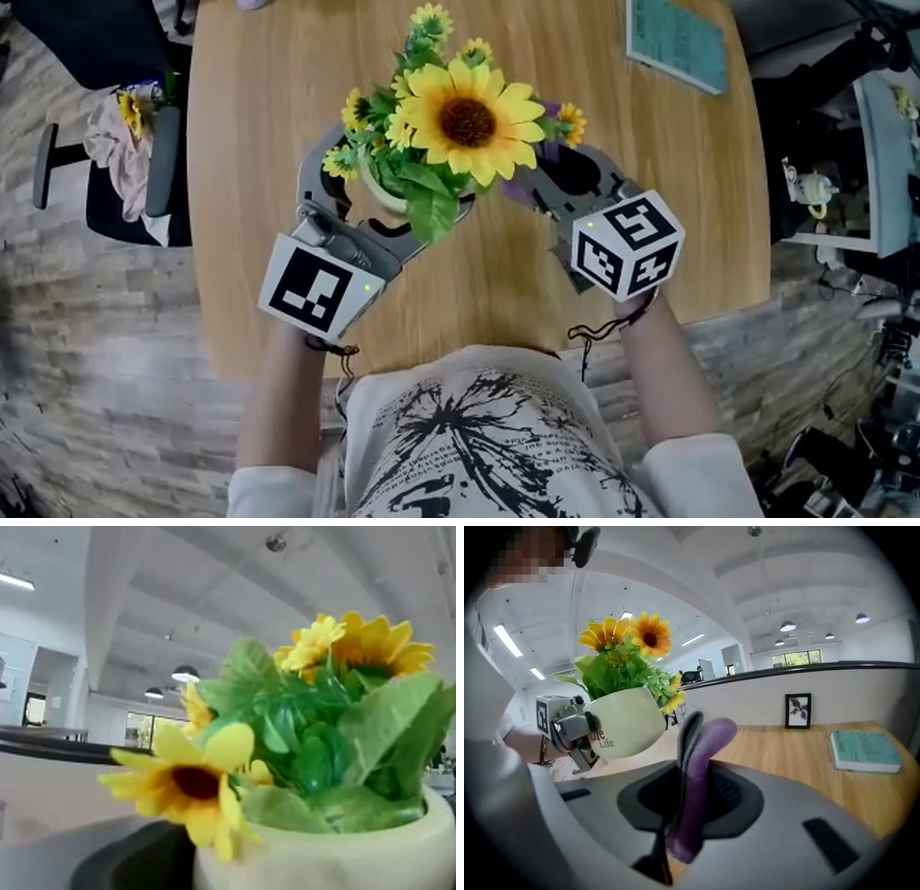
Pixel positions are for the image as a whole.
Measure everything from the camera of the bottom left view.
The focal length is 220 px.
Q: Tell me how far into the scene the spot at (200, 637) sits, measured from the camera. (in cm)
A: Close to 511.1 cm.
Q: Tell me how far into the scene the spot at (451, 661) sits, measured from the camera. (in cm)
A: Close to 311.6 cm.
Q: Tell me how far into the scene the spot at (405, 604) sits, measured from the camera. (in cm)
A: Close to 271.4 cm.
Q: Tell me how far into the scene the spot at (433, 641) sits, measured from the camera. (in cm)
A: Close to 323.3 cm.
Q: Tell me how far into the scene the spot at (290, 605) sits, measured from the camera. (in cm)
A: Close to 371.2 cm.
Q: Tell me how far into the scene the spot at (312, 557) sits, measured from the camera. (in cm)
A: Close to 260.8 cm.
